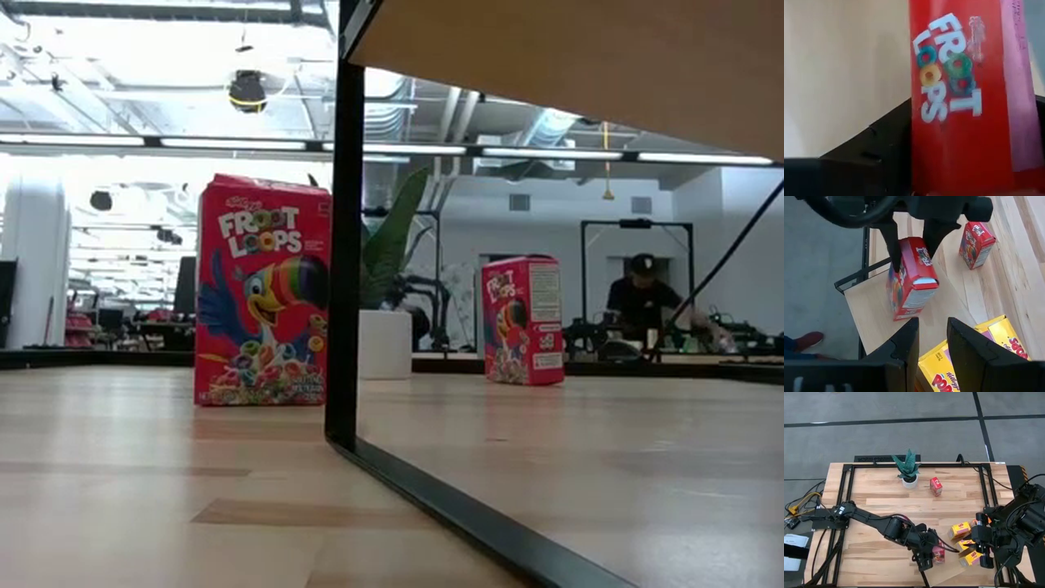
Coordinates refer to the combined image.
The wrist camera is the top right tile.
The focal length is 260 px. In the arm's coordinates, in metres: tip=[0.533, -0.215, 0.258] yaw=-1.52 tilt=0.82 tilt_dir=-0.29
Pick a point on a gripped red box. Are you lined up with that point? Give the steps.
Gripped red box: pixel (971, 66)
Where the gripper would land, going straight down: (968, 106)
Offset right in the picture ≈ -0.014 m
Offset up in the picture ≈ 0.003 m
Picture right, in the arm's axes = (cos(yaw), sin(yaw)) = (cos(-1.52), sin(-1.52)) = (0.051, -0.999)
Picture up, in the arm's axes = (-sin(yaw), cos(yaw)) = (0.999, 0.051)
Move = offset right × picture right + offset up × picture up = -0.014 × (0.051, -0.999) + 0.003 × (0.999, 0.051) = (0.002, 0.014) m
New position = tip + move = (0.533, -0.215) + (0.002, 0.014) = (0.535, -0.201) m
Length of the move = √(0.002² + 0.014²) = 0.014 m
Lined up (within 0.02 m)? 0.014 < 0.02, so yes
